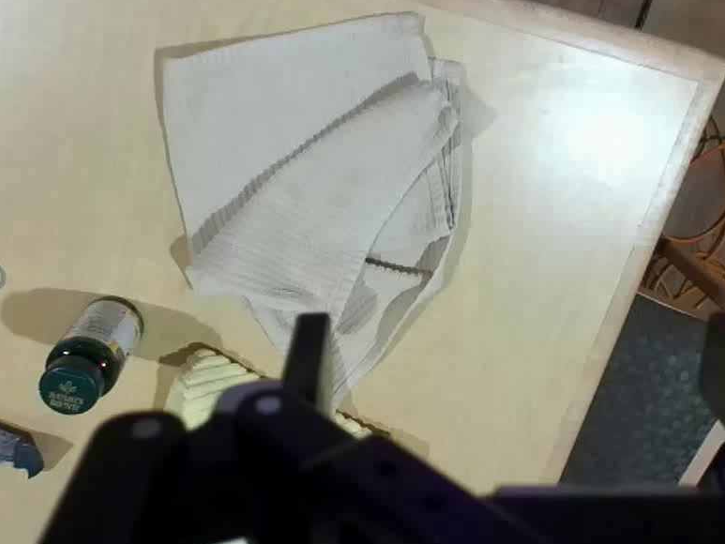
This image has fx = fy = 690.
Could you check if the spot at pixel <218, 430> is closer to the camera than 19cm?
yes
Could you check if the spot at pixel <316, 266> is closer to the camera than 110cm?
yes
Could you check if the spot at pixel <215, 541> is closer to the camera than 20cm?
yes
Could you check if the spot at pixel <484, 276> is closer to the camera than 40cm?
no
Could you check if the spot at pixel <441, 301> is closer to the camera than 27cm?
no
